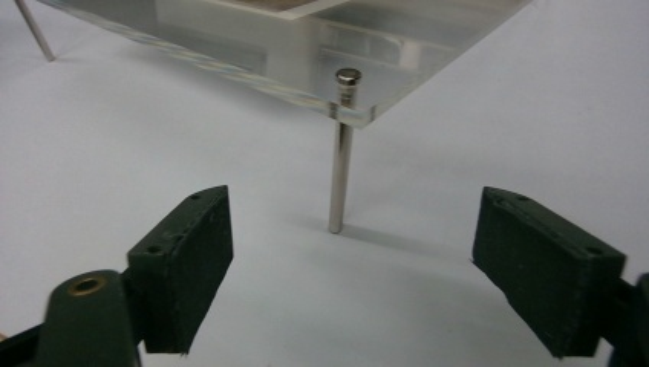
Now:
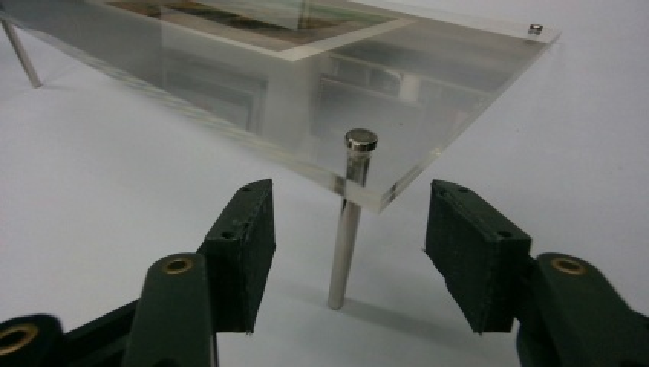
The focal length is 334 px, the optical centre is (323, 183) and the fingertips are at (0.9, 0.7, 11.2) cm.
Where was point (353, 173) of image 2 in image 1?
[344, 102]
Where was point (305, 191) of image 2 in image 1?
[306, 140]
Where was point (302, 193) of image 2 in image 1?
[304, 141]
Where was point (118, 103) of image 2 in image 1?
[129, 72]
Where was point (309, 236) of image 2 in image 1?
[310, 176]
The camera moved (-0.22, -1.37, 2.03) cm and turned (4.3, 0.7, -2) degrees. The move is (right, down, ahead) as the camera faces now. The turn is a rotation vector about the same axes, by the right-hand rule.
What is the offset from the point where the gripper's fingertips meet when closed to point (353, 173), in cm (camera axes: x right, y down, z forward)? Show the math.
Match in image 1: (344, 102)
Lens distortion: small
With the camera's turn undone = (344, 102) rotated by (-4.3, -0.7, 2) degrees = (342, 129)
Parallax in y = 129 - 173 = -44 px
Pixels from centre = 129 - 183 = -54 px
Depth = (focal length * move down - pixels from centre * move ahead) / parallax = (334 * (-1.37) - (-54) * 2.03) / (-44) = (-457.58 - (-109.62)) / (-44) = -347.96 / (-44) = 7.9 cm
Right of the camera = (x - centre x) * depth / focal length = (353 - 323) * 7.9 / 334 = 0.7 cm
Down from the camera = (y - centre y) * depth / focal length = (173 - 183) * 7.9 / 334 = -0.2 cm
Offset = (right, down, depth) - fingertips = (0.7, -0.2, 7.9) - (0.9, 0.7, 11.2) = (-0.2, -0.9, -3.3) cm
Between the fingers? no
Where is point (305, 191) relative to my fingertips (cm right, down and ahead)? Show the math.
Match in image 1: (306, 140)
Lens distortion: small
With the camera's turn undone = (306, 140) rotated by (-4.3, -0.7, 2) degrees = (303, 165)
Parallax in y = 165 - 191 = -26 px
Pixels from centre = 165 - 183 = -18 px
Depth = (focal length * move down - pixels from centre * move ahead) / parallax = (334 * (-1.37) - (-18) * 2.03) / (-26) = (-457.58 - (-36.54)) / (-26) = -421.04 / (-26) = 16.2 cm
Right of the camera = (x - centre x) * depth / focal length = (305 - 323) * 16.2 / 334 = -0.9 cm
Down from the camera = (y - centre y) * depth / focal length = (191 - 183) * 16.2 / 334 = 0.4 cm
Offset = (right, down, depth) - fingertips = (-0.9, 0.4, 16.2) - (0.9, 0.7, 11.2) = (-1.8, -0.3, 5.0) cm
Between the fingers? no
